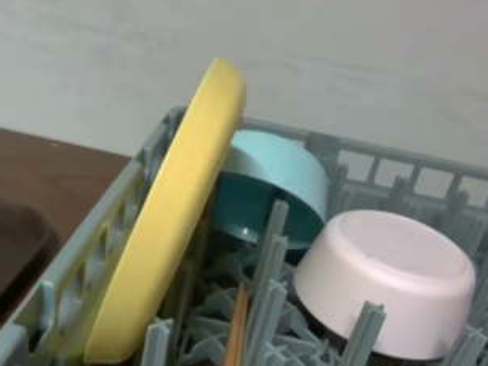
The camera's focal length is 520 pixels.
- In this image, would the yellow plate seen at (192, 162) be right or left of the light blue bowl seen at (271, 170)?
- Left
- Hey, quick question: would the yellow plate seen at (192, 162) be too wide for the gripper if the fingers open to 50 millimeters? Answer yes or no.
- No
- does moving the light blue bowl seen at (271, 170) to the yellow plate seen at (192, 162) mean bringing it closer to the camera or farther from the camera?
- Closer
